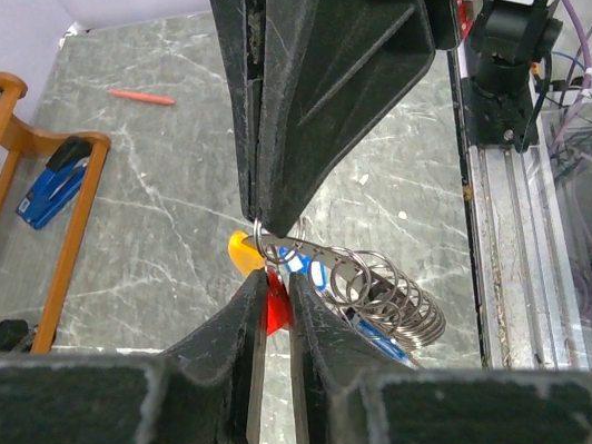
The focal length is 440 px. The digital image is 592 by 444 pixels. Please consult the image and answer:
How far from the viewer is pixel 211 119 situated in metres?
0.673

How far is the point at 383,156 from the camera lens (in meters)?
0.581

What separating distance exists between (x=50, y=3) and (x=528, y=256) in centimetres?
92.9

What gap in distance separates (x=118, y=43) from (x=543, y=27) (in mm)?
698

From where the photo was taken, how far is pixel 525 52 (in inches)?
18.76

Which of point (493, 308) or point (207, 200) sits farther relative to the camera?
point (207, 200)

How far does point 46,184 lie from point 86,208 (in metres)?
0.066

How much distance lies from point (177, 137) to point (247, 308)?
61.0 cm

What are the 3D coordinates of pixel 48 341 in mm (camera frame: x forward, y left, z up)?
(554, 324, -156)

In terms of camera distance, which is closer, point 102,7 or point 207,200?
point 207,200

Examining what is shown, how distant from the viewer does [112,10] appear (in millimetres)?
852

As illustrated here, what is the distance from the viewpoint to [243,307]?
10.9 centimetres

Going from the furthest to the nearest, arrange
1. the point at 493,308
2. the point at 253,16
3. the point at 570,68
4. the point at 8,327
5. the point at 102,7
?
the point at 102,7, the point at 570,68, the point at 8,327, the point at 493,308, the point at 253,16

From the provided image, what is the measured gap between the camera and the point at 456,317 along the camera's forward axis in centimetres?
47.6

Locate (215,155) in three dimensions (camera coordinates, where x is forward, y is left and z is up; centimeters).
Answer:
(64.3, 12.0, 9.8)

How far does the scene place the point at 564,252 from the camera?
0.482 m

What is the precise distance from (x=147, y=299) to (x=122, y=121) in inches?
12.66

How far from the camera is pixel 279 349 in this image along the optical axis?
50.1cm

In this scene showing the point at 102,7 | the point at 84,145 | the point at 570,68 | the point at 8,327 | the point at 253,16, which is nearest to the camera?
the point at 253,16

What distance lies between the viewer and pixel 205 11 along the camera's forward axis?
0.792m

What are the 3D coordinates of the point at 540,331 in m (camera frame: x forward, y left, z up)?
(0.454, -0.253, -0.113)

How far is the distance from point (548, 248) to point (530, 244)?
0.059ft

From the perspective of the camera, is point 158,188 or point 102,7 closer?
point 158,188
